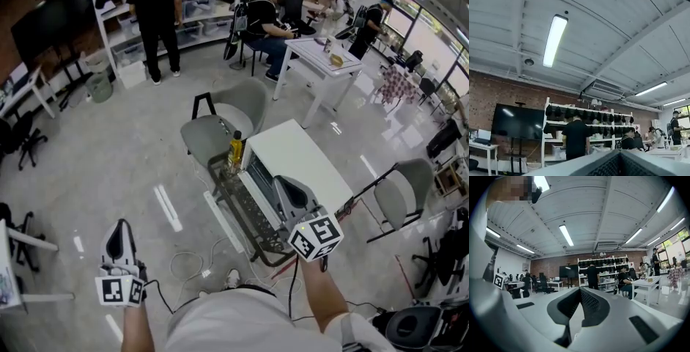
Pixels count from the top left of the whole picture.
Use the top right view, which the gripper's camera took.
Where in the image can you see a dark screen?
(515, 121)

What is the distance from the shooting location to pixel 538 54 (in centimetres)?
264.4

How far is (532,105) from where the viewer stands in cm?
302.8

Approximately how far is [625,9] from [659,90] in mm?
3586

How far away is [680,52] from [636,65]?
3.909 feet

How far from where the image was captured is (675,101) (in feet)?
10.76

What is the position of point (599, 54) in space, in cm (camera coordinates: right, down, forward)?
(43.4, -79.6, 236.6)

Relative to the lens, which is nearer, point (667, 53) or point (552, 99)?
point (667, 53)

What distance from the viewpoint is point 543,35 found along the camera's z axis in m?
2.10

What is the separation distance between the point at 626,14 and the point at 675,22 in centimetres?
91.8

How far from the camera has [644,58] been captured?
2104 mm

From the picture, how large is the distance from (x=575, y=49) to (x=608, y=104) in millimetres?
2617

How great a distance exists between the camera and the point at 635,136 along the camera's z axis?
306.1 cm

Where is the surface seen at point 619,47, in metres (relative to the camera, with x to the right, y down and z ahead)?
(0.811, -0.912, 2.039)

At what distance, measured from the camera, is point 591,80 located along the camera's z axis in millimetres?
3098

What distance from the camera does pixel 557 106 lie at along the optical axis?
102.59 inches

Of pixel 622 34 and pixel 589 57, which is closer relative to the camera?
pixel 622 34

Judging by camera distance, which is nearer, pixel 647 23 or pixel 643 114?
pixel 647 23
